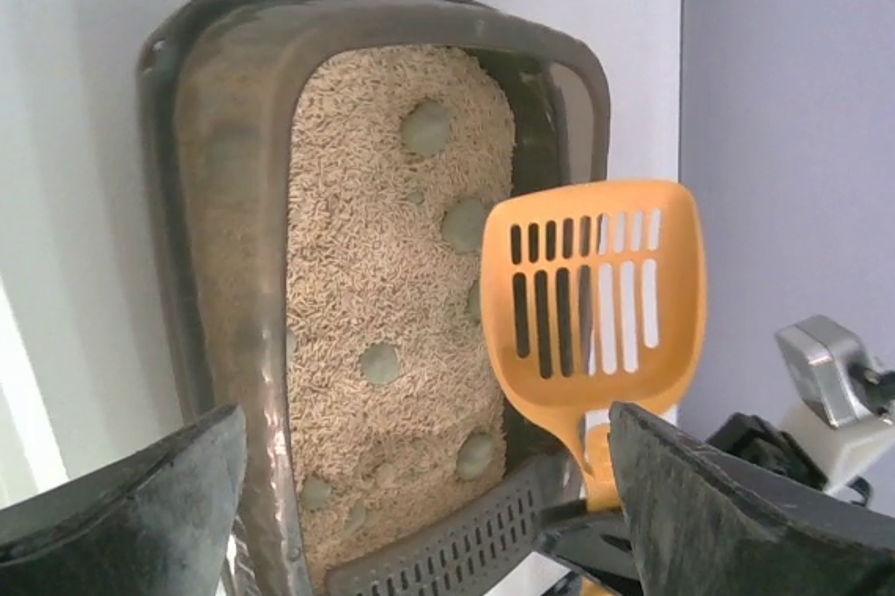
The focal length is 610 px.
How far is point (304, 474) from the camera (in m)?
0.350
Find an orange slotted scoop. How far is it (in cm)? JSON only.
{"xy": [593, 275], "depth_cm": 28.7}
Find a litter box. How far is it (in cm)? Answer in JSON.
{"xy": [285, 24], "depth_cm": 21.7}
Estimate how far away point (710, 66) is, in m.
0.656
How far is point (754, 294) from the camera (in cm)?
68.6
